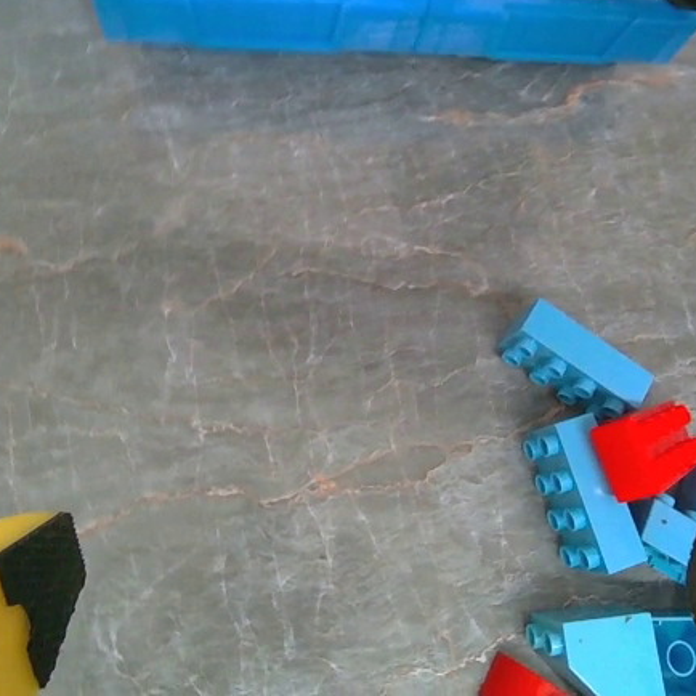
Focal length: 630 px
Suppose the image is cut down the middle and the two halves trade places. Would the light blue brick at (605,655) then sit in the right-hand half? no
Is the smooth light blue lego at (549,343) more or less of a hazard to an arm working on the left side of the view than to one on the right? less
